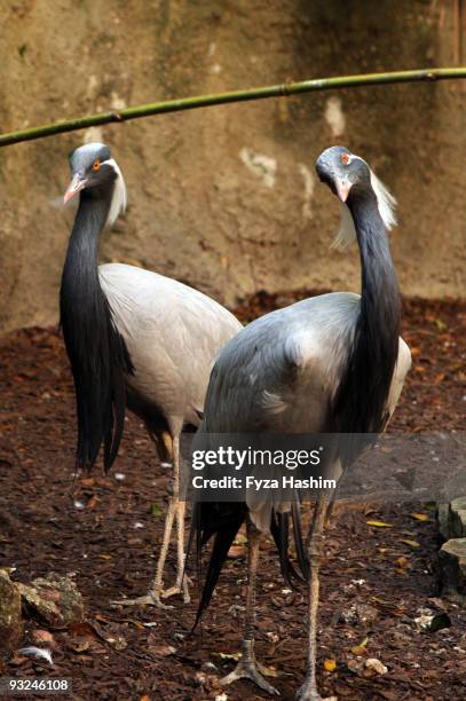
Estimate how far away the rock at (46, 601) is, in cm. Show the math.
Edge pixels: (21, 600), (83, 600)
Real size ≈ 21.8 cm
Size in pixels = 83 − 21 = 62 px
Focal length ≈ 2190 px
Depth = focal length × real size / size in pixels = 2190 × 21.8 / 62 = 770.0 cm
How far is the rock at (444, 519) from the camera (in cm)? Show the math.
Edge pixels: (443, 503), (444, 541)
Real size ≈ 16.2 cm
Size in pixels = √((444 − 443)² + (541 − 503)²) = 38 px
Depth = focal length × real size / size in pixels = 2190 × 16.2 / 38 = 933.6 cm
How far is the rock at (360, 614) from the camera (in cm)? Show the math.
Edge pixels: (339, 613), (377, 614)
Real size ≈ 14.5 cm
Size in pixels = √((377 − 339)² + (614 − 613)²) = 38 px
Depth = focal length × real size / size in pixels = 2190 × 14.5 / 38 = 835.7 cm
